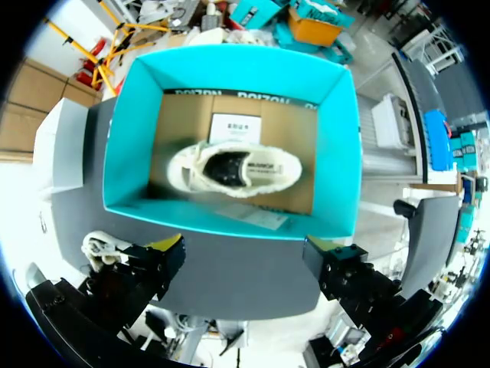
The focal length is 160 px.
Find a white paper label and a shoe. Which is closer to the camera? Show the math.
White paper label: at (228, 126), depth ≈ 34.0 cm
Shoe: at (235, 169), depth ≈ 26.0 cm
Compare the depths: 26.0 < 34.0
Closer: shoe
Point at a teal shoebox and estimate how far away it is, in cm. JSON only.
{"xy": [256, 70], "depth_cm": 24.7}
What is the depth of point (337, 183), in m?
0.25
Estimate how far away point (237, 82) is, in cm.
28.6
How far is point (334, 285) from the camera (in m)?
0.06
